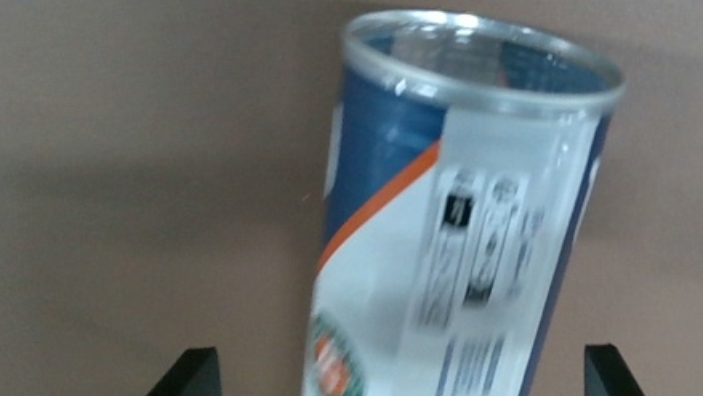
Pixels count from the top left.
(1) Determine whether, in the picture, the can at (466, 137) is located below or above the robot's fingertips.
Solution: Above.
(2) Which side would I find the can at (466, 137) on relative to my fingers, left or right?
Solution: Right.
